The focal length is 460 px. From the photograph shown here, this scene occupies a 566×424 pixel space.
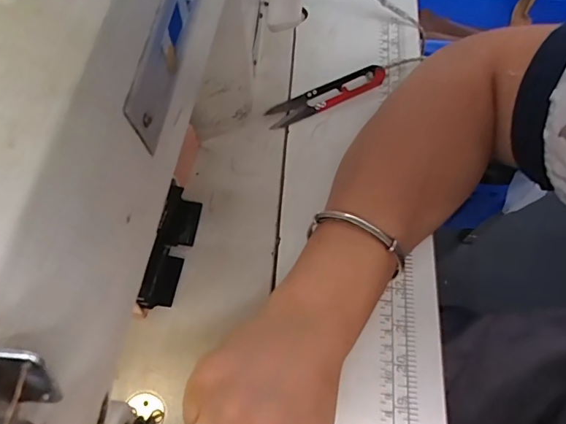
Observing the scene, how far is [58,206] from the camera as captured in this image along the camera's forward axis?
0.343 ft

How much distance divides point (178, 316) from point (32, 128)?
8.53 inches

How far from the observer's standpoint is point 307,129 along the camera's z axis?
370mm

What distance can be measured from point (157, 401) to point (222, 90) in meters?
0.22

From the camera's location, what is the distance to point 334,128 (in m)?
0.37

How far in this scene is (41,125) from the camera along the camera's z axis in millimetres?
104

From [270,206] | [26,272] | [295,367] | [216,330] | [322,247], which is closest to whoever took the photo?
[26,272]

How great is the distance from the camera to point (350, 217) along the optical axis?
0.892ft

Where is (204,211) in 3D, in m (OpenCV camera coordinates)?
(-0.059, 0.000, 0.336)

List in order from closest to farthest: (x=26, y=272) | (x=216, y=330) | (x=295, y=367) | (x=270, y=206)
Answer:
(x=26, y=272), (x=295, y=367), (x=216, y=330), (x=270, y=206)

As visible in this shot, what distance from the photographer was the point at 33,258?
0.10 metres

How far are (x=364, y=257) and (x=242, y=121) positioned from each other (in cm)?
16.6

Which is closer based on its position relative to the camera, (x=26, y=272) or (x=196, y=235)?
(x=26, y=272)

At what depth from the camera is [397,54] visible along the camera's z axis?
1.345ft

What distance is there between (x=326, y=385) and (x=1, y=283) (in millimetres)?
179

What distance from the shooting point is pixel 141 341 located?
292 mm

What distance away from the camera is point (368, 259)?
0.870ft

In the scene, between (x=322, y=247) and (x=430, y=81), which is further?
(x=430, y=81)

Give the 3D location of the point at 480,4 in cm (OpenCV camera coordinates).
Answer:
(35.7, -37.8, 85.6)

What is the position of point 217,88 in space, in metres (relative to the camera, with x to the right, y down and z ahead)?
(-0.048, -0.089, 0.329)

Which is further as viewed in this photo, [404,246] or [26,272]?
[404,246]

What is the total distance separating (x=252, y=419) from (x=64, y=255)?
0.13 metres

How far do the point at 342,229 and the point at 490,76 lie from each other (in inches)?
5.46
